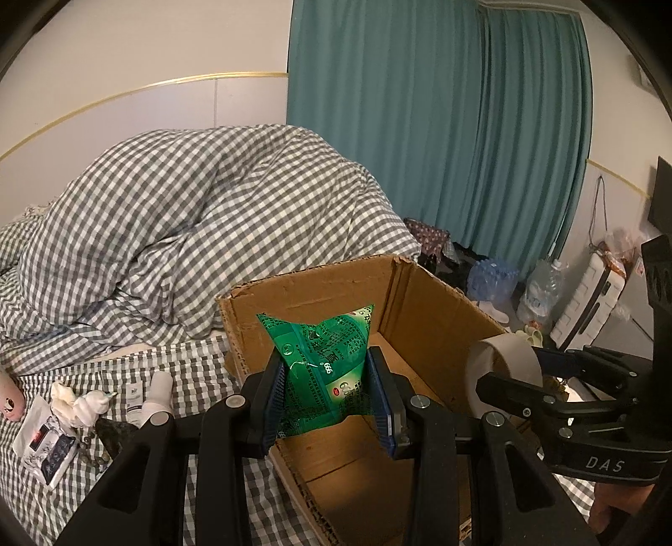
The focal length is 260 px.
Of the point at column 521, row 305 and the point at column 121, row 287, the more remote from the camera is the point at column 521, row 305.
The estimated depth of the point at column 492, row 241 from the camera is 73.8 inches.
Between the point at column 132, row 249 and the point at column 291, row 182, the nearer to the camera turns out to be the point at column 132, row 249.
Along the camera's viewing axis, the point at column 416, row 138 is 56.3 inches out.
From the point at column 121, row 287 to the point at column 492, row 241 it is 93.6 inches.
